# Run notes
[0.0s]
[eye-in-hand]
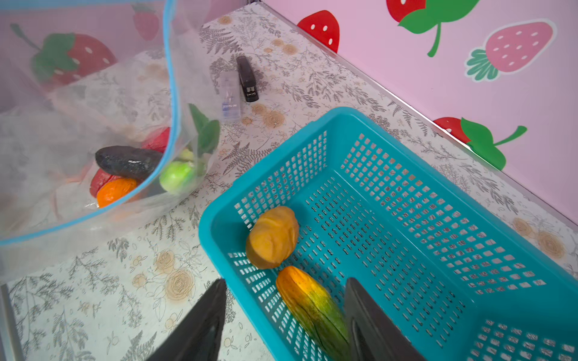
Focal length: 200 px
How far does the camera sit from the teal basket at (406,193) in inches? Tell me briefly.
12 inches or so.
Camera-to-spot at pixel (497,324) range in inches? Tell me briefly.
About 10 inches from the camera.
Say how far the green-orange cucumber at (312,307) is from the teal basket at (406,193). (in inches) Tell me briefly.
Best guess: 8 inches.
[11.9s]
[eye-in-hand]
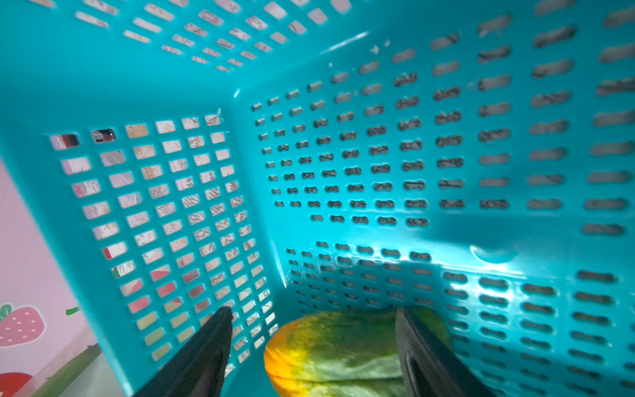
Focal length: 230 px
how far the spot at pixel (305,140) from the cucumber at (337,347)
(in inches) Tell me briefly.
Best guess: 4 inches.
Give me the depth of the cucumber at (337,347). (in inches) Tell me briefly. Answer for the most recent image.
About 5 inches.
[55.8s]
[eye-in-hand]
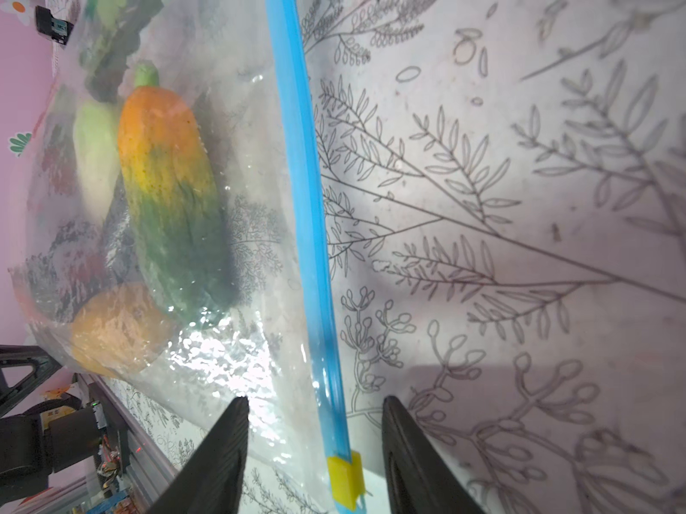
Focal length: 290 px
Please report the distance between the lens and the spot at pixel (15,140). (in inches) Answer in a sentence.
It's roughly 21 inches from the lens.
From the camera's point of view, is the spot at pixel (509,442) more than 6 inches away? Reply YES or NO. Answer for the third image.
NO
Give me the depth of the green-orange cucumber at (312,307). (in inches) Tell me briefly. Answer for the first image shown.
Approximately 9 inches.
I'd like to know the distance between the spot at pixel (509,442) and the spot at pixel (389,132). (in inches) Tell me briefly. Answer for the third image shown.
4 inches or so.
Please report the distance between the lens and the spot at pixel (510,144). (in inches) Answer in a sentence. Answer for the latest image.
The spot at pixel (510,144) sits about 3 inches away.
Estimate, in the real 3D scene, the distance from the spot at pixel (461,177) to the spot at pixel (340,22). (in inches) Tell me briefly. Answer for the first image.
Around 17 inches.
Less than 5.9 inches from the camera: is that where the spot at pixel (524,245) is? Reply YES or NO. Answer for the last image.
YES
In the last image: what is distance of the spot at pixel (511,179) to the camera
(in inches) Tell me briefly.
Somewhere near 3 inches.
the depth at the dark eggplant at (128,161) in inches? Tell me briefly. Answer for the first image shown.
10 inches from the camera.
